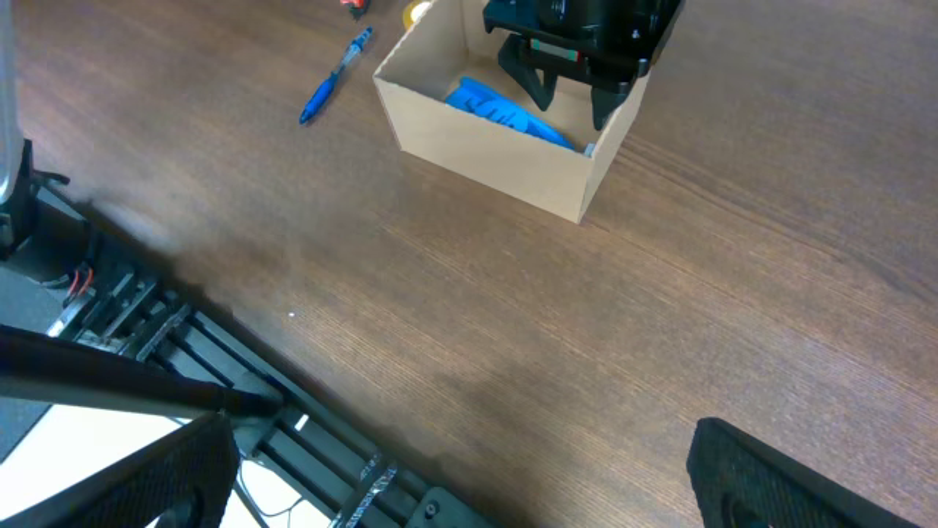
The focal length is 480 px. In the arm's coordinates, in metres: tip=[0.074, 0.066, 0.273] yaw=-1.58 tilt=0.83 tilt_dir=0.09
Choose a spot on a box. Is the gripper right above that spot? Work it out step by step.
Box: pixel (548, 175)
Going straight down, the gripper lands at: (506, 456)
Error right in the picture ≈ 0.041 m
Error up in the picture ≈ 0.208 m
Picture right, in the arm's axes = (cos(yaw), sin(yaw)) = (cos(-1.58), sin(-1.58)) = (-0.009, -1.000)
Picture up, in the arm's axes = (-sin(yaw), cos(yaw)) = (1.000, -0.009)
Move = error right · picture right + error up · picture up = 0.041 · (-0.009, -1.000) + 0.208 · (1.000, -0.009) = (0.208, -0.043) m
Goal = tip + move = (0.074, 0.066) + (0.208, -0.043) = (0.282, 0.023) m
Distance to move = √(0.208² + (-0.043)²) = 0.212 m
Lined up (within 0.02 m)? 0.212 ≥ 0.02, so no
